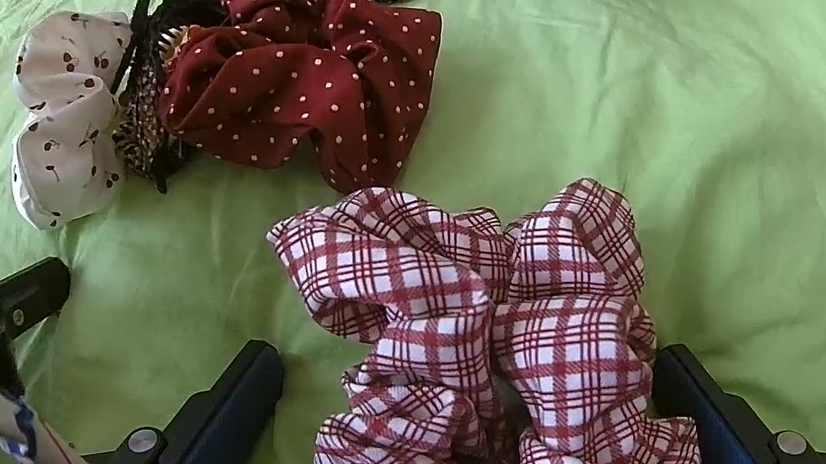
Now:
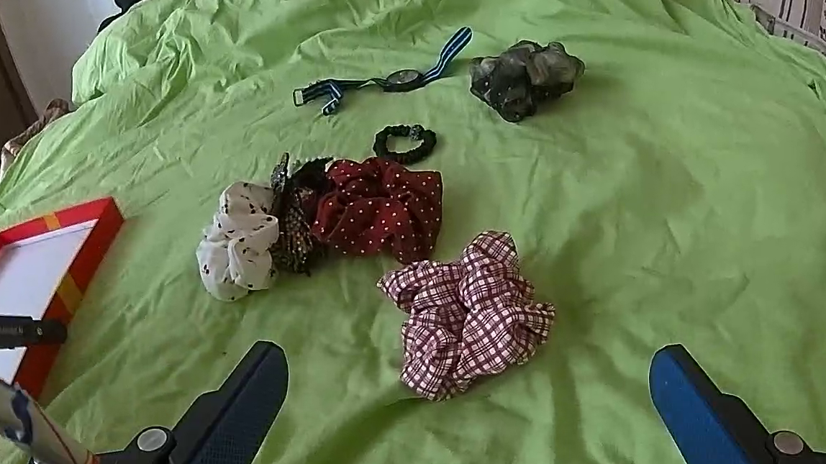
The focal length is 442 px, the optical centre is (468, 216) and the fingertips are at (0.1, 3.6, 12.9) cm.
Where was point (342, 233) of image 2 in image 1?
[211, 116]
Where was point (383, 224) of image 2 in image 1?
[302, 104]
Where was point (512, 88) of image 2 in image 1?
out of view
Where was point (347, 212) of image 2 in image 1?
[227, 71]
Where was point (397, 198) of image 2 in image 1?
[344, 52]
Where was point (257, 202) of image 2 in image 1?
[89, 49]
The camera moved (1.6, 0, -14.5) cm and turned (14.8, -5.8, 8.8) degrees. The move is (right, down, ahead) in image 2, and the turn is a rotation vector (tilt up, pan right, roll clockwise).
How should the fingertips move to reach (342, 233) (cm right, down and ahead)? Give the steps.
Same point in image 1: (211, 116)
Lens distortion: too large to triangulate
Depth ≈ 25.4 cm
Right of the camera ≈ -7.5 cm
Down from the camera ≈ 1.0 cm
Offset = (right, down, depth) - fingertips = (-7.5, 1.0, 25.4) - (0.1, 3.6, 12.9) = (-7.6, -2.6, 12.5) cm
Between the fingers? no
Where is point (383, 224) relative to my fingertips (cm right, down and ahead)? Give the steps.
Same point in image 1: (302, 104)
Lens distortion: too large to triangulate
Depth ≈ 25.9 cm
Right of the camera = (x - centre x) · depth / focal length = (383 - 468) · 25.9 / 442 = -5.0 cm
Down from the camera = (y - centre y) · depth / focal length = (224 - 216) · 25.9 / 442 = 0.5 cm
Offset = (right, down, depth) - fingertips = (-5.0, 0.5, 25.9) - (0.1, 3.6, 12.9) = (-5.1, -3.1, 13.0) cm
Between the fingers? no
